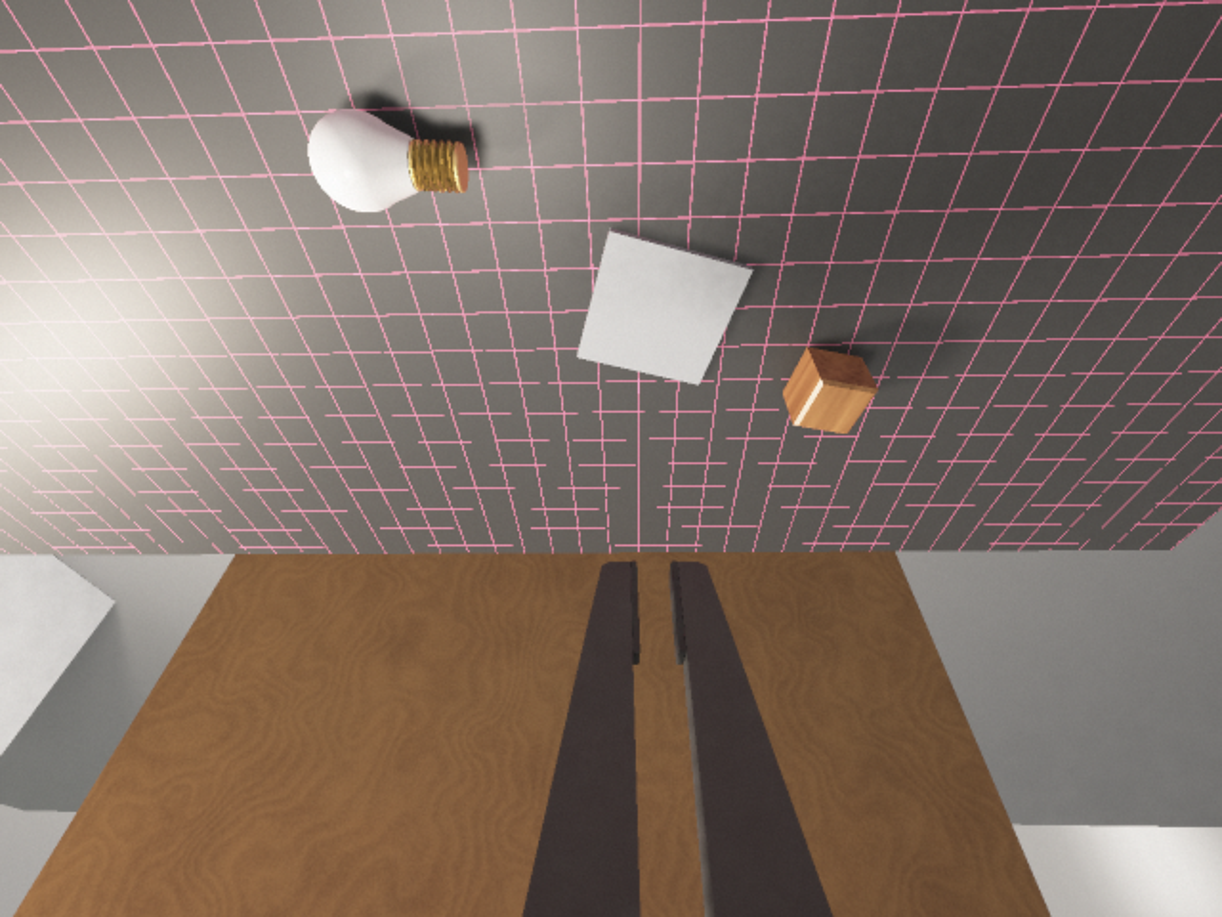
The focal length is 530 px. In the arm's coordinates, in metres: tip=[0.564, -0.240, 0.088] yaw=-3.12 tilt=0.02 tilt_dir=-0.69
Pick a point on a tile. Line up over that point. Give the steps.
Tile: at (659, 306)
Going straight down, the gripper lands at: (642, 318)
Error right in the picture ~ 0.006 m
Error up in the picture ~ 0.005 m
Picture right, in the arm's axes = (cos(yaw), sin(yaw)) = (cos(-3.12), sin(-3.12)) = (-1.000, -0.022)
Picture up, in the arm's axes = (-sin(yaw), cos(yaw)) = (0.022, -1.000)
Move = error right * picture right + error up * picture up = 0.006 * (-1.000, -0.022) + 0.005 * (0.022, -1.000) = (-0.006, -0.005) m
New position = tip + move = (0.564, -0.240) + (-0.006, -0.005) = (0.558, -0.245) m
Distance to move = sqrt((-0.006)**2 + (-0.005)**2) = 0.008 m
Lined up before moving (within 0.02 m)? 0.008 < 0.02, so yes
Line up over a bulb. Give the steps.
Bulb: at (380, 161)
Going straight down, the gripper lands at: (642, 318)
Error right in the picture ~ -0.077 m
Error up in the picture ~ 0.060 m
Picture right, in the arm's axes = (cos(yaw), sin(yaw)) = (cos(-3.12), sin(-3.12)) = (-1.000, -0.022)
Picture up, in the arm's axes = (-sin(yaw), cos(yaw)) = (0.022, -1.000)
Move = error right * picture right + error up * picture up = -0.077 * (-1.000, -0.022) + 0.060 * (0.022, -1.000) = (0.078, -0.058) m
New position = tip + move = (0.564, -0.240) + (0.078, -0.058) = (0.642, -0.298) m
Distance to move = sqrt(0.078**2 + (-0.058)**2) = 0.097 m
Lined up before moving (within 0.02 m)? 0.097 >= 0.02, so no
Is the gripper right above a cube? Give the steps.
Cube: at (829, 390)
Going straight down, the gripper lands at: (642, 318)
Error right in the picture ~ 0.071 m
Error up in the picture ~ -0.018 m
Picture right, in the arm's axes = (cos(yaw), sin(yaw)) = (cos(-3.12), sin(-3.12)) = (-1.000, -0.022)
Picture up, in the arm's axes = (-sin(yaw), cos(yaw)) = (0.022, -1.000)
Move = error right * picture right + error up * picture up = 0.071 * (-1.000, -0.022) + (-0.018) * (0.022, -1.000) = (-0.071, 0.016) m
New position = tip + move = (0.564, -0.240) + (-0.071, 0.016) = (0.493, -0.224) m
Distance to move = sqrt((-0.071)**2 + 0.016**2) = 0.073 m
Lined up (within 0.02 m)? 0.073 >= 0.02, so no
